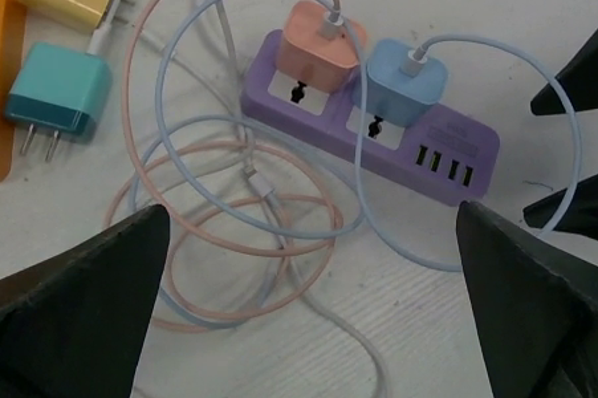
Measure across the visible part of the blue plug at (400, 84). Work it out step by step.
True size ≈ 4.1 cm
Endpoints: (367, 71), (440, 100)
Size in pixels = sqrt((440 - 367)^2 + (100 - 71)^2) = 79 px
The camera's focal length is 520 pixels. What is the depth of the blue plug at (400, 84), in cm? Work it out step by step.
Depth = focal length * true size / size in pixels = 520 * 4.1 / 79 = 27.0 cm
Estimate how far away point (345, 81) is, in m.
0.286
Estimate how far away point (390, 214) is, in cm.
32.3
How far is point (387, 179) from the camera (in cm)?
32.8
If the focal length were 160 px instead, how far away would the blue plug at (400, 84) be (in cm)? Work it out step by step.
Depth = focal length * true size / size in pixels = 160 * 4.1 / 79 = 8.3 cm
